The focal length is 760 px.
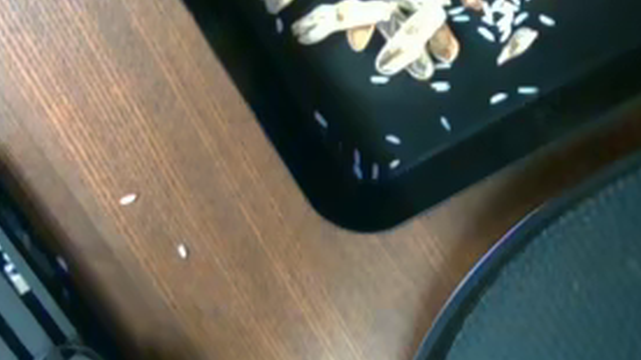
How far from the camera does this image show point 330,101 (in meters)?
0.31

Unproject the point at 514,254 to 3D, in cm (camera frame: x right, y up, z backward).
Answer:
(8.2, -3.1, -31.2)

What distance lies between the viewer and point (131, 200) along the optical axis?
338mm

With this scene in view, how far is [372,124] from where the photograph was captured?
1.016ft

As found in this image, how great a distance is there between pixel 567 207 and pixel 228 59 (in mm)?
147

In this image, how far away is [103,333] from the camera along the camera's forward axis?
34.6 cm

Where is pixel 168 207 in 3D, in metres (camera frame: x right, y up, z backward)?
(-0.066, -0.012, -0.336)

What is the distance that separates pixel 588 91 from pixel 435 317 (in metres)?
0.12

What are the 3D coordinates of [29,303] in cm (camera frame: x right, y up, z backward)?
(-12.7, -5.4, -33.7)

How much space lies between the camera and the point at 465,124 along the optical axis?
0.30m

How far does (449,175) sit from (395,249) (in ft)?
0.15

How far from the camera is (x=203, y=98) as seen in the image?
1.054ft

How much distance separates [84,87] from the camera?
0.33 m

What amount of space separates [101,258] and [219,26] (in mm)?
125

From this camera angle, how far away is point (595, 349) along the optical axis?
319 mm

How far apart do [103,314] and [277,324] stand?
8.2 cm

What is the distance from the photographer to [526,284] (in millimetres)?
316

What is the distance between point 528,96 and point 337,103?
7.7cm
